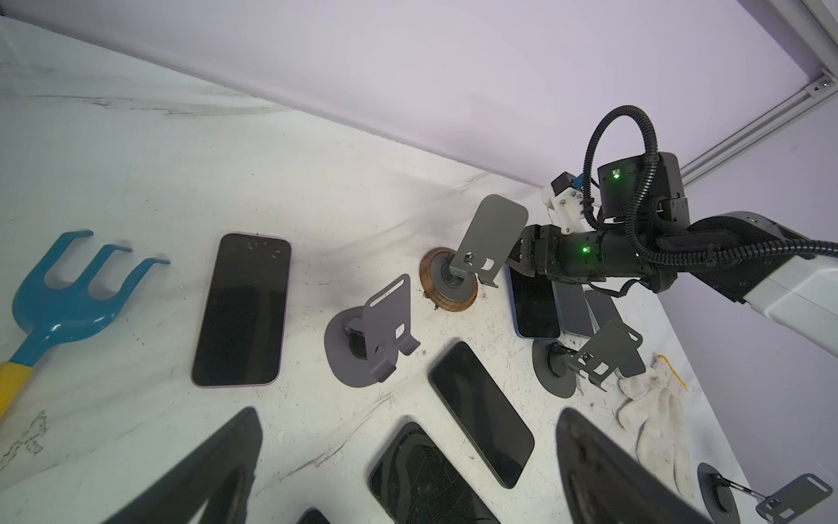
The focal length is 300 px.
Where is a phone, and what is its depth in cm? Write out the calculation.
Position in the image: (240, 341)
Edge pixels: (233, 385), (253, 235)
Span in the image = sqrt((253 - 233)^2 + (385 - 235)^2) = 151 px
True span: about 14.4 cm
Depth = focal length * true span / span in the image = 300 * 14.4 / 151 = 28.6 cm
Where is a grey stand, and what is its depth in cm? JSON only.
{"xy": [368, 333], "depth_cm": 25.1}
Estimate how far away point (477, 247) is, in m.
0.357
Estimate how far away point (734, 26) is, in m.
0.442
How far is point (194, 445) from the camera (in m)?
0.240
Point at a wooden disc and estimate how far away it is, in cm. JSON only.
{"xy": [443, 302], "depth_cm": 39.9}
